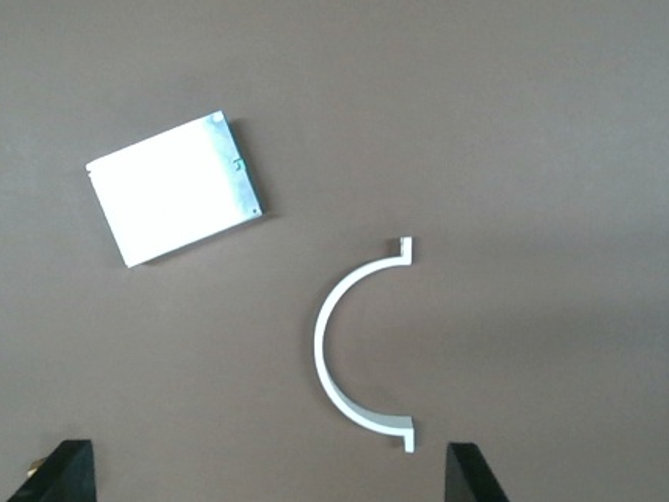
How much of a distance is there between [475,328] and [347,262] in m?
0.14

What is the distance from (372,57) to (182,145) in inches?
7.63

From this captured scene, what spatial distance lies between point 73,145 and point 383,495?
1.474 ft

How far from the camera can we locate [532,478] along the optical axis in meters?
0.59

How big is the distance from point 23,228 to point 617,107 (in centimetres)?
57.3

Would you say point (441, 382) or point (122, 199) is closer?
point (122, 199)

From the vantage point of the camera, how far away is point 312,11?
1.818 ft

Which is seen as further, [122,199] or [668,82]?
[668,82]

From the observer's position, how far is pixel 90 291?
0.56 metres

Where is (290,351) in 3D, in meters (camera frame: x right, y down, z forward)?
(-0.042, 0.097, 0.572)

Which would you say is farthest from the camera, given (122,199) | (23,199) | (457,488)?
(23,199)

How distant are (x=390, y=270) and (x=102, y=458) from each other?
33.5 centimetres

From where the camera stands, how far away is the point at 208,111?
55.6cm

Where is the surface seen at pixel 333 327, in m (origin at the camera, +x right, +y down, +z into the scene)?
(-0.001, 0.073, 0.572)

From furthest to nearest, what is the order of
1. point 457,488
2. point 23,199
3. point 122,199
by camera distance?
point 23,199 → point 122,199 → point 457,488

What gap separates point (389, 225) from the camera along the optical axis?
0.57 meters

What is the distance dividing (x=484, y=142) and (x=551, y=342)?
20.1 cm

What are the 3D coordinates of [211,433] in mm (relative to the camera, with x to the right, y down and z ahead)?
(-119, 177, 574)

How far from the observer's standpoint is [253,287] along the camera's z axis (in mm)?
567

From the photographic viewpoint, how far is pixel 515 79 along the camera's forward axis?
0.56m

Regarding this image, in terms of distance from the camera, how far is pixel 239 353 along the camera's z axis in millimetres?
570

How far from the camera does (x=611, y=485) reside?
59.1 centimetres

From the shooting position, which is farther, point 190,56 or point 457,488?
point 190,56
